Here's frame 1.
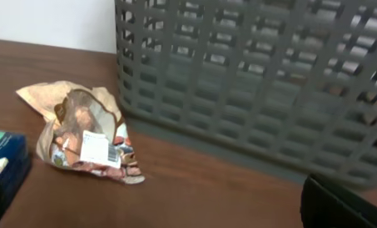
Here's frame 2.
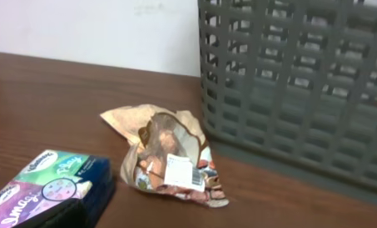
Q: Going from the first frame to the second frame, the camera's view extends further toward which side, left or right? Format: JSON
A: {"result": "left"}
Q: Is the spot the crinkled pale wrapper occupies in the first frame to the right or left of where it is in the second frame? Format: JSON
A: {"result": "left"}
